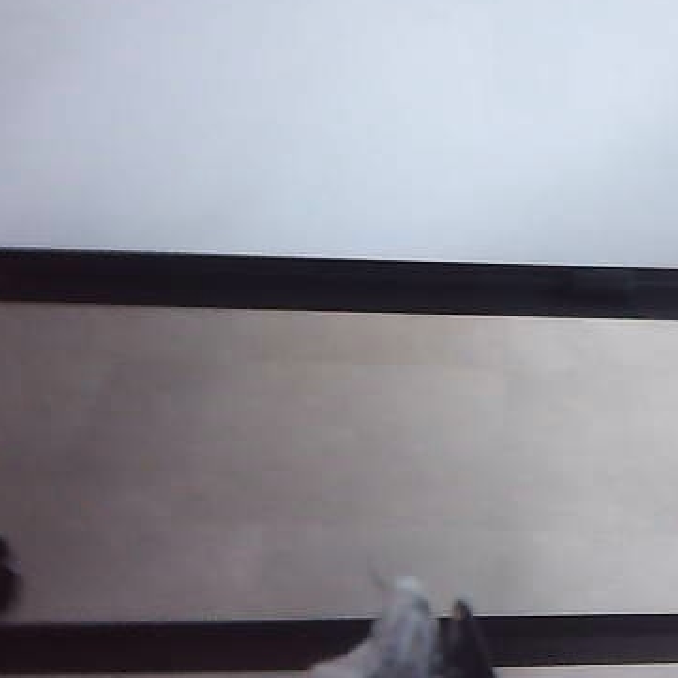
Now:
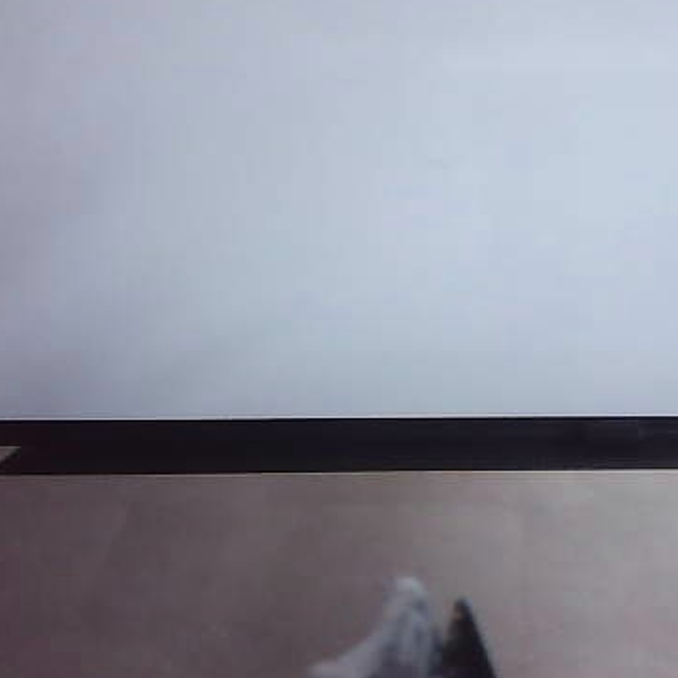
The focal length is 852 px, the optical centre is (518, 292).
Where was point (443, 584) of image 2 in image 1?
[427, 443]
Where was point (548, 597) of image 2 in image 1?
[529, 456]
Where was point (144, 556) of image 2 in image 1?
[131, 406]
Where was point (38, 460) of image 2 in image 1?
[8, 291]
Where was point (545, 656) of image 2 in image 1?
[524, 509]
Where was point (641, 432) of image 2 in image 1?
[631, 283]
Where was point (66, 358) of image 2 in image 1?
[32, 186]
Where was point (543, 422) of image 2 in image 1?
[531, 270]
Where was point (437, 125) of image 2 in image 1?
out of view
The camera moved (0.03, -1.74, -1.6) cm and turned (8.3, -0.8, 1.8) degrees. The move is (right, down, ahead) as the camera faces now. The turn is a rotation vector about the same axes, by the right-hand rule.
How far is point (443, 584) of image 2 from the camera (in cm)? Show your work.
Match in image 1: (427, 443)
Lens distortion: small
With the camera's turn undone = (427, 443) rotated by (-8.3, 0.8, -1.8) degrees = (443, 577)
Disparity in y = 577 − 584 = -7 px, too small to triangulate
Depth by eye ≈ 124.8 cm
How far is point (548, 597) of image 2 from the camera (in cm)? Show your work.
Match in image 1: (529, 456)
Lens distortion: small
With the camera's turn undone = (529, 456) rotated by (-8.3, 0.8, -1.8) degrees = (549, 588)
Disparity in y = 588 − 597 = -9 px, too small to triangulate
Depth by eye ≈ 122.8 cm
